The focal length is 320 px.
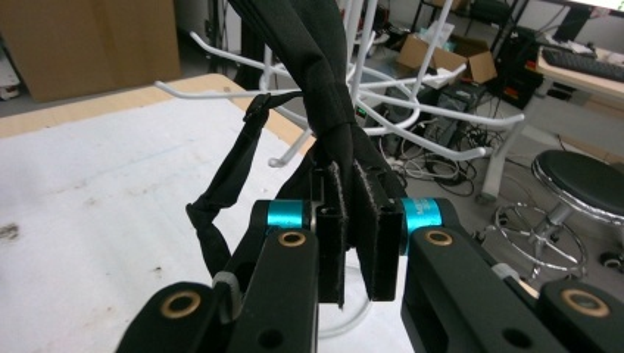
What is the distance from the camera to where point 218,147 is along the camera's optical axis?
1.563ft

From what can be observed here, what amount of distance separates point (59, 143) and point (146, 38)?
68.46 inches

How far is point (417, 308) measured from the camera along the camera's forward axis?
0.071 meters

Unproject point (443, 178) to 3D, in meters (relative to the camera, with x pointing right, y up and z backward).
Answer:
(0.651, -0.013, -1.574)

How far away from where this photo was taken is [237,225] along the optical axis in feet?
1.213

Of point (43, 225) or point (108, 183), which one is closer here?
point (43, 225)

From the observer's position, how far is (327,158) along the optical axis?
0.098 meters

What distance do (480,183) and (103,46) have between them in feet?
6.963

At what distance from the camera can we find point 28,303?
0.899ft

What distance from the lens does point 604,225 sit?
1.465 metres

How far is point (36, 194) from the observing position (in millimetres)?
362

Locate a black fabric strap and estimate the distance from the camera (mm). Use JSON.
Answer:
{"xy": [324, 81], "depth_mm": 93}

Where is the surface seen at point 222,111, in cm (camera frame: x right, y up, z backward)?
(-15.4, 11.3, -55.7)

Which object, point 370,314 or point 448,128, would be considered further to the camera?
point 448,128

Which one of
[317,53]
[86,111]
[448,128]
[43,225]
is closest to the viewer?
[317,53]

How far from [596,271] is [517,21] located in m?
1.954

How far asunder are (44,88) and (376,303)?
6.797 ft

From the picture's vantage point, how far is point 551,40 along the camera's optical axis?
1.276m
